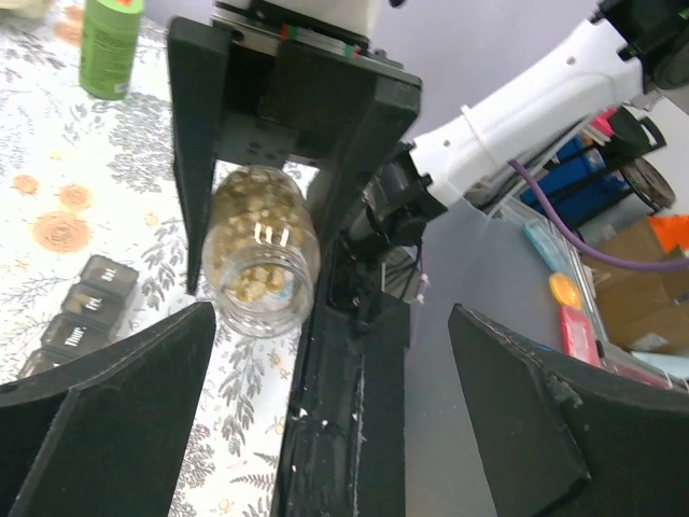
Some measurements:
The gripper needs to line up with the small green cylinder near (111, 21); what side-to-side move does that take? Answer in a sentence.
The lateral move that lines the hand up with the small green cylinder near (111, 21) is 214 millimetres to the left.
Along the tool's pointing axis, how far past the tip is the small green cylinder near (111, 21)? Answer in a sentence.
The approach-axis offset between the TCP and the small green cylinder near (111, 21) is 346 millimetres.
